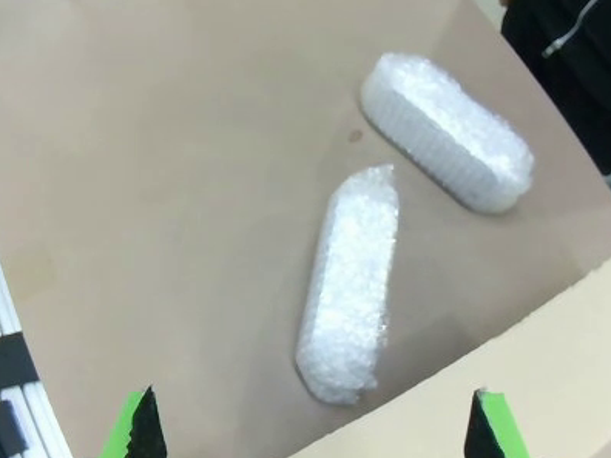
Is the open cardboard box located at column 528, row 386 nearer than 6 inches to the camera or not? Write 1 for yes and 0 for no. 0
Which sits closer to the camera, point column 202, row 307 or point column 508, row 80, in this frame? point column 202, row 307
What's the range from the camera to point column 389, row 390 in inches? ~18.0 inches
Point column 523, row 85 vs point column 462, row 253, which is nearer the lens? point column 462, row 253
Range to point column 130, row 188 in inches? ~19.5 inches
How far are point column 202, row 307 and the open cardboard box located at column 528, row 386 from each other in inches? ~10.5 inches
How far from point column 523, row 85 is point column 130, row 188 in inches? ~17.4 inches
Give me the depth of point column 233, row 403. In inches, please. ~17.2 inches
